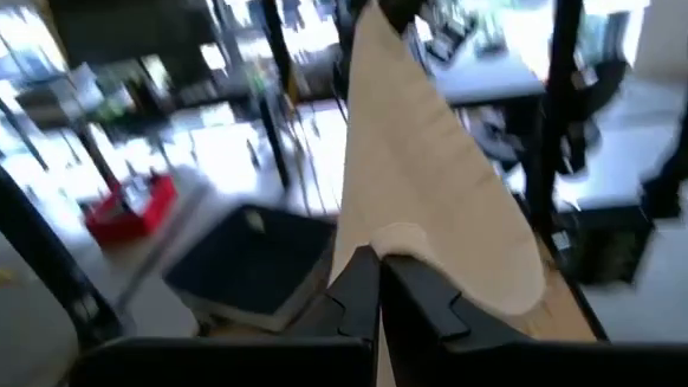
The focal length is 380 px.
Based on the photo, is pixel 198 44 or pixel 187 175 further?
pixel 187 175

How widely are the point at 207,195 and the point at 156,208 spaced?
402 mm

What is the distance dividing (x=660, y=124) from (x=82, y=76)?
3.996m

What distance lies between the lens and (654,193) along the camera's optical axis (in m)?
0.911

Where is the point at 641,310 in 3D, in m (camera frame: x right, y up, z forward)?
(1.189, -0.469, 1.532)

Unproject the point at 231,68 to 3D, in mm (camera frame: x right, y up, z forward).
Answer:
(-778, 860, 2625)

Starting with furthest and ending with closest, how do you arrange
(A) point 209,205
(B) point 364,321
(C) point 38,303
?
1. (A) point 209,205
2. (C) point 38,303
3. (B) point 364,321

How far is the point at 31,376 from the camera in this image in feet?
5.816

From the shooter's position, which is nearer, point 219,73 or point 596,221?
point 596,221

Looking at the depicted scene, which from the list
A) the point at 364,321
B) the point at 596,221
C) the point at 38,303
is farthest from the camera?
the point at 38,303

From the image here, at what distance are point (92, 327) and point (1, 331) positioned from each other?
2.319ft

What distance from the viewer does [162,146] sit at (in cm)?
358.2

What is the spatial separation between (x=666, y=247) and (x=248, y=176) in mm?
2791

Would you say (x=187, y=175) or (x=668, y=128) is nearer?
(x=668, y=128)

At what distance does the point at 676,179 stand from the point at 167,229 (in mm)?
2837

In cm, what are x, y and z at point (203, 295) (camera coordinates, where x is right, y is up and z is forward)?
(-30.9, -22.4, 82.8)

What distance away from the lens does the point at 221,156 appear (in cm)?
375.6

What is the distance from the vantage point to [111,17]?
7.858 feet

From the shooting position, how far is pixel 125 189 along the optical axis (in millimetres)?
3083

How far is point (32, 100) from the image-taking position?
2.390 m

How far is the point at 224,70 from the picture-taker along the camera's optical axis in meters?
2.628

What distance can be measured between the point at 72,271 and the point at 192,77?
59.03 inches

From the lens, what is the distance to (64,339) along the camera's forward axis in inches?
77.24
